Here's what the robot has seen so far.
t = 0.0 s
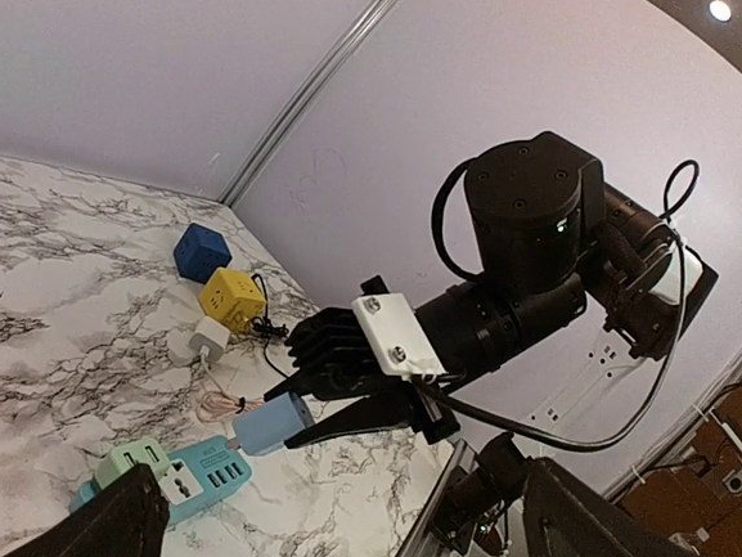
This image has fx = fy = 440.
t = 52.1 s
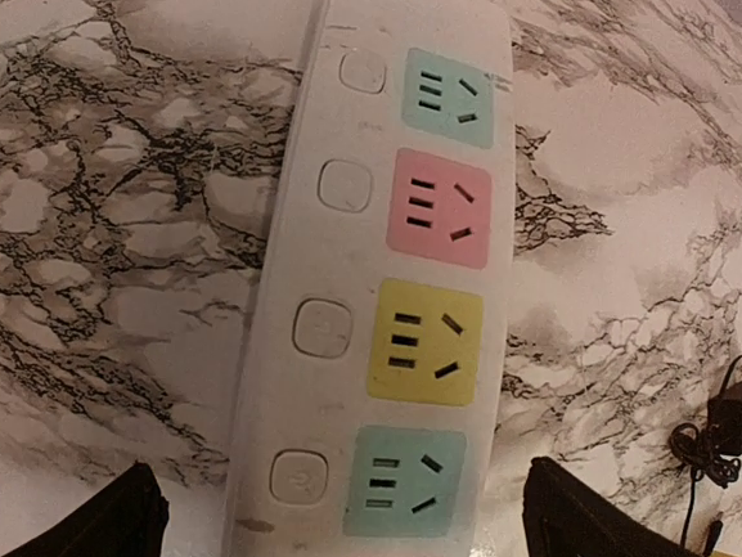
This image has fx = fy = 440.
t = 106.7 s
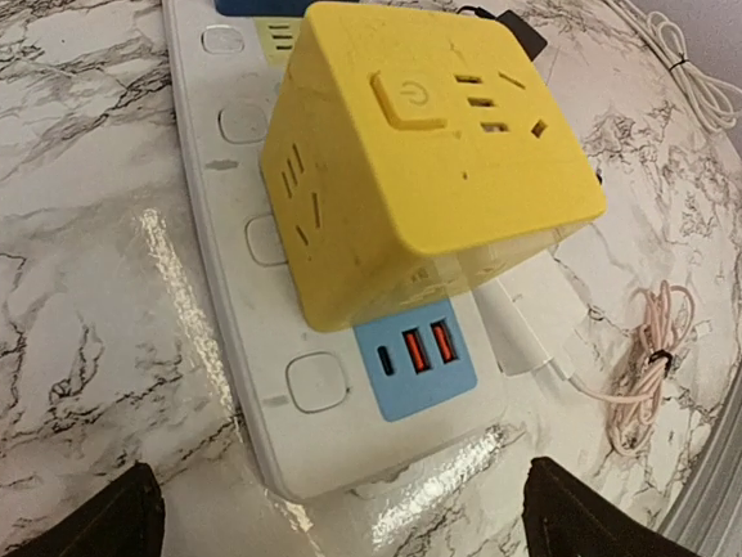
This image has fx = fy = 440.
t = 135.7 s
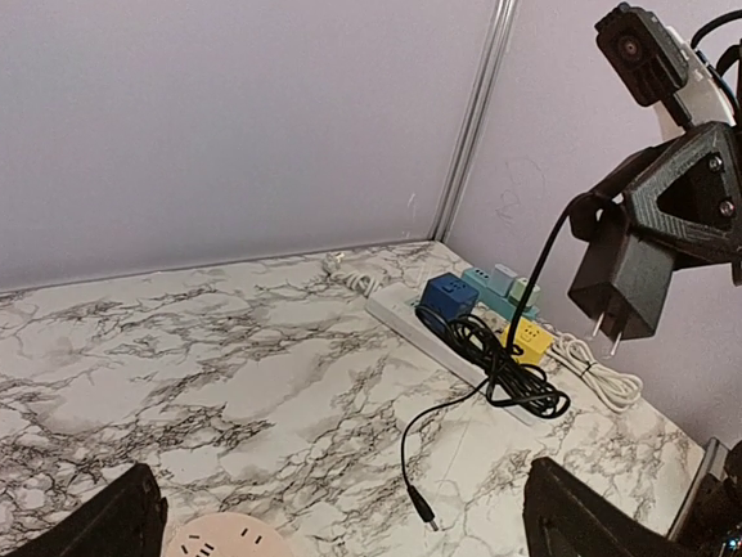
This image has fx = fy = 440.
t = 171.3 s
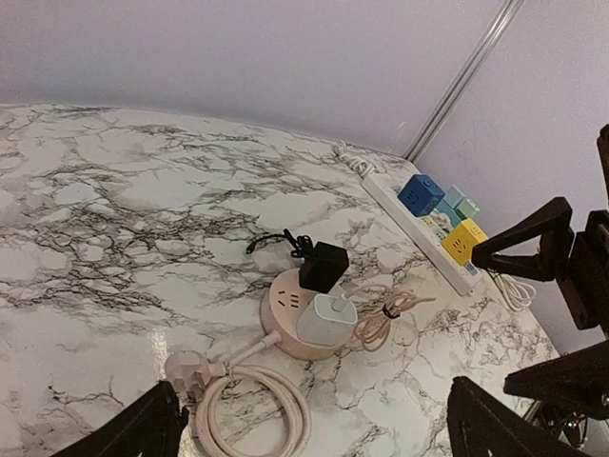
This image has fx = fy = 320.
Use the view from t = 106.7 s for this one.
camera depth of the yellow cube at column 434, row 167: 7.1cm
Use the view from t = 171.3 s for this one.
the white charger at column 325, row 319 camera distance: 27.1cm
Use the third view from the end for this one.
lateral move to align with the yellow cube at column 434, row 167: right by 1.5cm
